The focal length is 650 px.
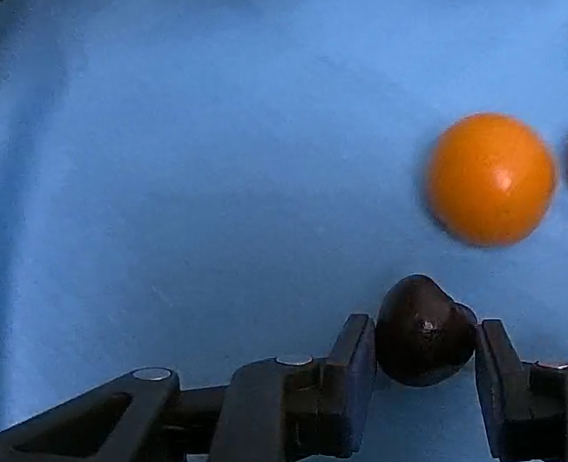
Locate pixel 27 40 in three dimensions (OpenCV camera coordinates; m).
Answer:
(-0.114, -0.078, 0.257)

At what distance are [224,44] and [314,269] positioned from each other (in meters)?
0.101

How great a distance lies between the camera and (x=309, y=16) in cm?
24.8

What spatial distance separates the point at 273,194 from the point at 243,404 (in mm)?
129

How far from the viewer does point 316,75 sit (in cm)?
23.3

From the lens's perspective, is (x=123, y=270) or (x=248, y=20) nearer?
(x=123, y=270)

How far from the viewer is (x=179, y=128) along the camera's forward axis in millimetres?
230

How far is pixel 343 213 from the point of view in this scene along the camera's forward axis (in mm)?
206

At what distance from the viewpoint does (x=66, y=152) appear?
0.231 metres

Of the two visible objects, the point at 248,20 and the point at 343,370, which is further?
the point at 248,20

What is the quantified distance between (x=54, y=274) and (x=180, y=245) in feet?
0.149

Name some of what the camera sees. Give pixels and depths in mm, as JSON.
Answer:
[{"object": "stemless cherry", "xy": [425, 333], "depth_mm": 133}, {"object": "blue cloth", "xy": [172, 119], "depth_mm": 231}]

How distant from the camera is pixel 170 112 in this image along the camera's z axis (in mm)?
233

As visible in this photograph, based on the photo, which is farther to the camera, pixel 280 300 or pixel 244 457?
pixel 280 300

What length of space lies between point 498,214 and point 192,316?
9.6 cm

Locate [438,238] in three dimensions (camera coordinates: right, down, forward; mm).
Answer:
(48, 2, 199)

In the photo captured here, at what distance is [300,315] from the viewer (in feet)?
0.633

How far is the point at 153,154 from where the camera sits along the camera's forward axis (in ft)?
0.741
